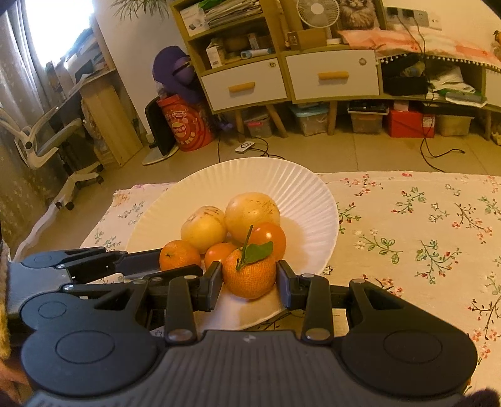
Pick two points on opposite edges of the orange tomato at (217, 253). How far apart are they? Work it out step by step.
True size ≈ 2.9 cm
Edge pixels: (204, 260), (234, 245)
Size in the image = √((234 − 204)² + (260 − 245)²) = 34 px
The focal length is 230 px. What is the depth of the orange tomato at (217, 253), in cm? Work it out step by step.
Distance = focal length × true size / size in the image = 230 × 2.9 / 34 = 19.6 cm
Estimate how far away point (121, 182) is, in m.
1.317
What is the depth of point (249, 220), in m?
0.199
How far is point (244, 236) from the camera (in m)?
0.200
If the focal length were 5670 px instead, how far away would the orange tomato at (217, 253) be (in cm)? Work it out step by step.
Distance = focal length × true size / size in the image = 5670 × 2.9 / 34 = 483.6 cm
